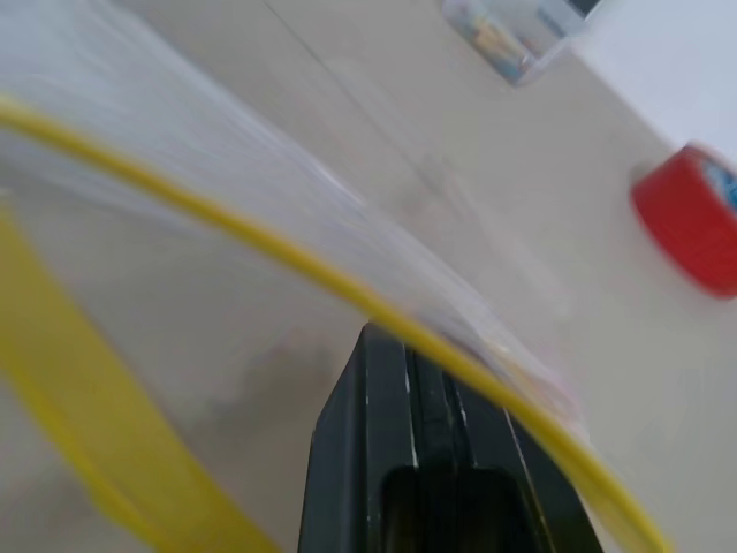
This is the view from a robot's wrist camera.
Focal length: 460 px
Between the spot at (x=682, y=240) and the spot at (x=75, y=438), what's closest to the camera?
spot at (x=75, y=438)
Of the spot at (x=74, y=290) and the spot at (x=479, y=418), which one is farther from the camera?
spot at (x=74, y=290)
What is the distance between the camera and the spot at (x=357, y=62) (m)? Just the number.
0.254
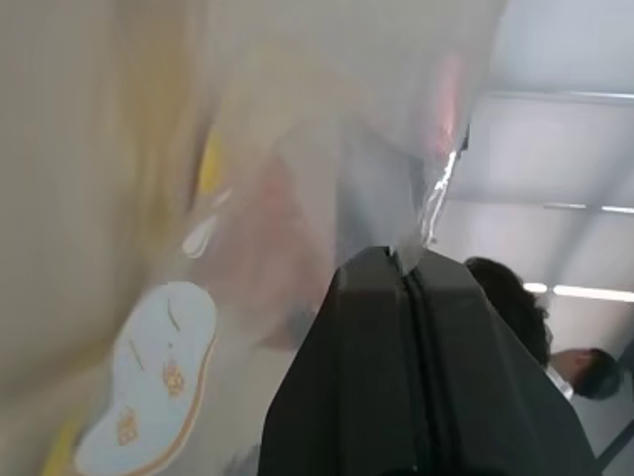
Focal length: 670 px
What is the distance between the camera and the spot at (x=329, y=310) (m)? Just the number.
0.078
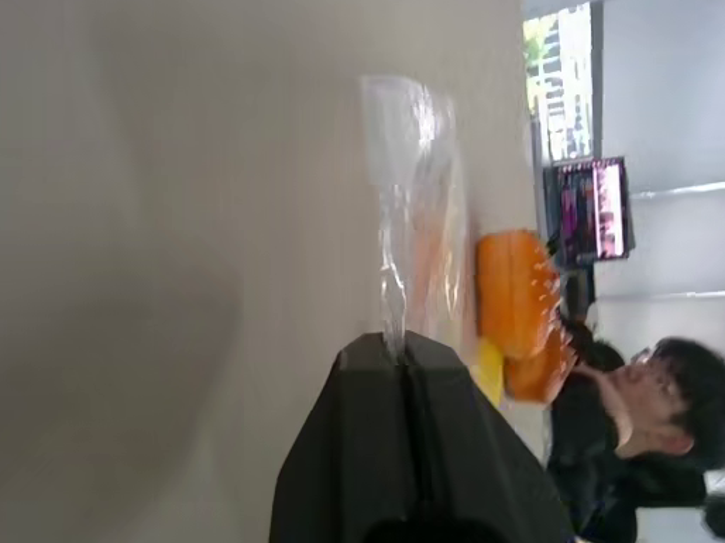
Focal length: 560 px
What is the distance between the camera and the spot at (x=72, y=82) (m)? Just the number.
0.073
